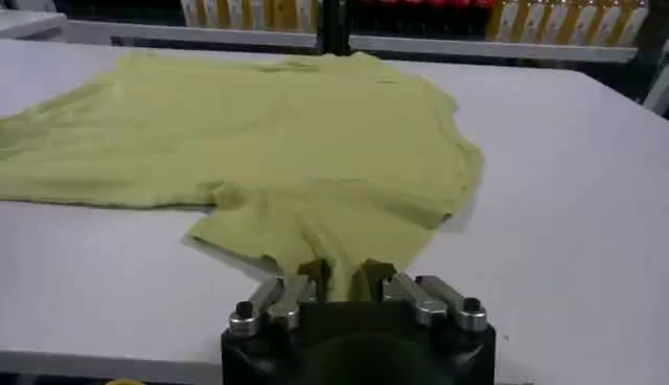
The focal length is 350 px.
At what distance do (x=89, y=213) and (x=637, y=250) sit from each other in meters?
0.391

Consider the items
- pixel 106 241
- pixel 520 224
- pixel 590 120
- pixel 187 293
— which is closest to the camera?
pixel 187 293

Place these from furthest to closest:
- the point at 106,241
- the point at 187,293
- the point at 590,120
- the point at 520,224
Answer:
the point at 590,120 > the point at 520,224 > the point at 106,241 > the point at 187,293

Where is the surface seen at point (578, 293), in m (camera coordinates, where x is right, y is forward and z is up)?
(0.150, 0.214, -0.059)

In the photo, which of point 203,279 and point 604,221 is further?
point 604,221

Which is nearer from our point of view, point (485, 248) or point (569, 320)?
point (569, 320)

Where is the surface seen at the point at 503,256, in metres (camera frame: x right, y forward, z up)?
(0.112, 0.234, -0.039)

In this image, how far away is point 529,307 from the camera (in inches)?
8.05

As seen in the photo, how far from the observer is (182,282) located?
0.203m

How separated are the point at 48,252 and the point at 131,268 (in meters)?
0.056

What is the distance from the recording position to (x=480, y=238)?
0.248 meters

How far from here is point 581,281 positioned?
0.221m

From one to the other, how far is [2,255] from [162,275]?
102 millimetres

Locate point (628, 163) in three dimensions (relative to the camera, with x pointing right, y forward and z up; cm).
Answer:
(28.5, 33.7, 3.5)

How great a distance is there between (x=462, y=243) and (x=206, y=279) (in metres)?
0.171

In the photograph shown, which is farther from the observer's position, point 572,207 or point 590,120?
point 590,120

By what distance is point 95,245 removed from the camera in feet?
0.728

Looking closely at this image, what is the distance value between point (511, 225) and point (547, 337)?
0.298ft

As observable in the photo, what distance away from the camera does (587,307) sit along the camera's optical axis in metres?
0.206

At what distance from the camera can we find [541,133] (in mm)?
375

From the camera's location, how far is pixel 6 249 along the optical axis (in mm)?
215

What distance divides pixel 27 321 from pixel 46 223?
0.082 meters

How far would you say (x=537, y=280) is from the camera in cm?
22.0
